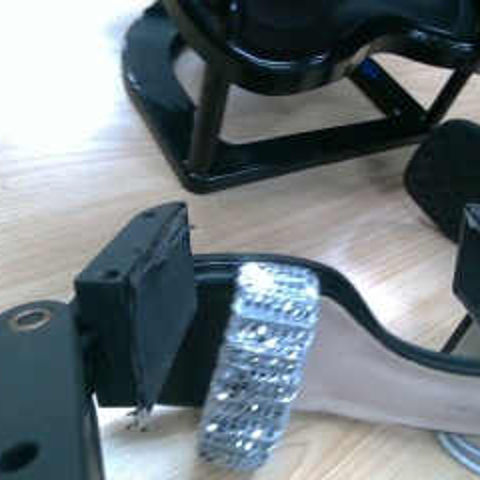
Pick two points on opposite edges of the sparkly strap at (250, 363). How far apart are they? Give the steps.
Actual size ≈ 3.1 cm
Edge pixels: (218, 355), (301, 376)
Size in the image = sqrt((301 - 218)^2 + (376 - 355)^2) = 86 px
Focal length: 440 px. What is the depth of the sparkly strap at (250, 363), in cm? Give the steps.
Distance from the camera = focal length * actual size / size in the image = 440 * 3.1 / 86 = 15.9 cm
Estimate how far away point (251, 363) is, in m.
0.152
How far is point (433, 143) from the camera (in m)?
0.295
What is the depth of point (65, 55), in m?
0.336
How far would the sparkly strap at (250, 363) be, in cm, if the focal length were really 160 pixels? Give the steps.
Distance from the camera = focal length * actual size / size in the image = 160 * 3.1 / 86 = 5.8 cm
